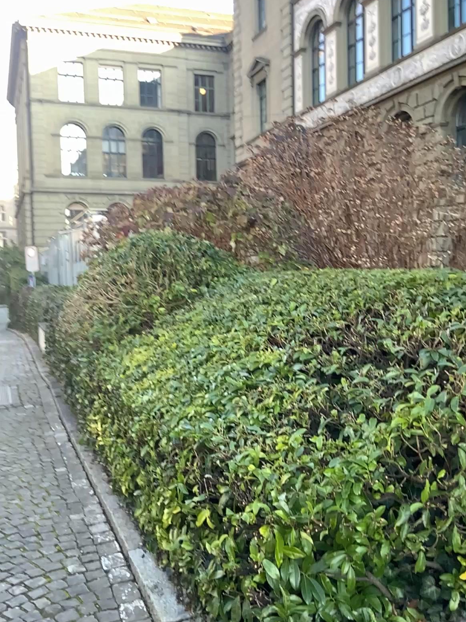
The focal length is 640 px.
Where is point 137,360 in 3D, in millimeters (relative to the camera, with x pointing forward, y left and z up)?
(4865, 726, -379)

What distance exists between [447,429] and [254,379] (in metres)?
1.15

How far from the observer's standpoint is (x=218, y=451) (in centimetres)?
273

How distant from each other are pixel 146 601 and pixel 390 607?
131 centimetres

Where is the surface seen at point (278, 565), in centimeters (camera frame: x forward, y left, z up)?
(220, -16, -87)

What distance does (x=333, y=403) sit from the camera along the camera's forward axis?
105 inches

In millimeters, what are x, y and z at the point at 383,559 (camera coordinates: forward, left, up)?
(2143, -504, -829)

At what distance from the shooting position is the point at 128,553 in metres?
3.58

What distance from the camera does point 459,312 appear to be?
3.00m

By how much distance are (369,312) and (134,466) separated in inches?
66.2

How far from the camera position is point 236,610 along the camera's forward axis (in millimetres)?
2425

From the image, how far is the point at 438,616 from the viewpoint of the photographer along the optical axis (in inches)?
89.9

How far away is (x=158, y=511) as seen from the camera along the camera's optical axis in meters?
3.27

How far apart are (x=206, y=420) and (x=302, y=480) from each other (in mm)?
918

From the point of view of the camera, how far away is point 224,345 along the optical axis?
4.04 meters

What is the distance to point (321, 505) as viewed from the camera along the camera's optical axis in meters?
2.12
